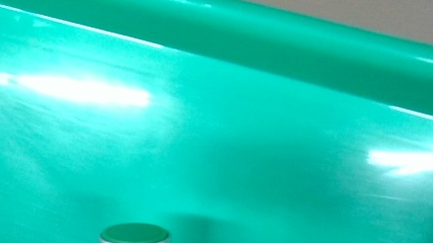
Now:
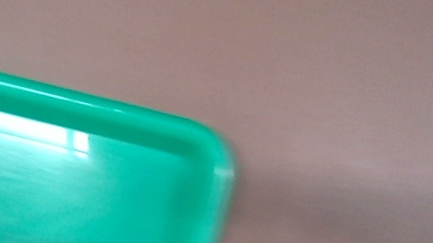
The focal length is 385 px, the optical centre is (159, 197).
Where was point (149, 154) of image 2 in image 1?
[418, 123]
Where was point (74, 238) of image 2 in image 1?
[297, 232]
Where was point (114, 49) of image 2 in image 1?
out of view
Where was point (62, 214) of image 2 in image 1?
[284, 200]
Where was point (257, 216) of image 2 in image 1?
out of view
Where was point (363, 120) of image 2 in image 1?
out of view
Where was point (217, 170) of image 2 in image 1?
out of view
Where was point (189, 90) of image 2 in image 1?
out of view
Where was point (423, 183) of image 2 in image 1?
out of view
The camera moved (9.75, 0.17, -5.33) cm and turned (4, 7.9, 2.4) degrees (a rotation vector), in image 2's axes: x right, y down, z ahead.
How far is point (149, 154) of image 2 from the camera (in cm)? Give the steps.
Match in image 1: (418, 123)
Lens distortion: small
With the camera's turn undone = (418, 123) rotated by (-4, -7.9, -2.4) degrees = (342, 146)
Shift in x = 342 - 149 = 193 px
Pixels from centre = 342 - 159 = 183 px
Depth = (focal length × move right - pixels from centre × move ahead) / shift = (385 × 9.75 - 183 × (-5.33)) / 193 = (3753.75 - (-975.39)) / 193 = 4729.14 / 193 = 24.5 cm
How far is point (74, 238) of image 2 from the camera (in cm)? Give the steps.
Match in image 1: (297, 232)
Lens distortion: small
With the camera's turn undone = (297, 232) rotated by (-4, -7.9, -2.4) degrees = (242, 253)
Shift in x = 242 - 74 = 168 px
Pixels from centre = 242 - 159 = 83 px
Depth = (focal length × move right - pixels from centre × move ahead) / shift = (385 × 9.75 - 83 × (-5.33)) / 168 = (3753.75 - (-442.39)) / 168 = 4196.14 / 168 = 25.0 cm
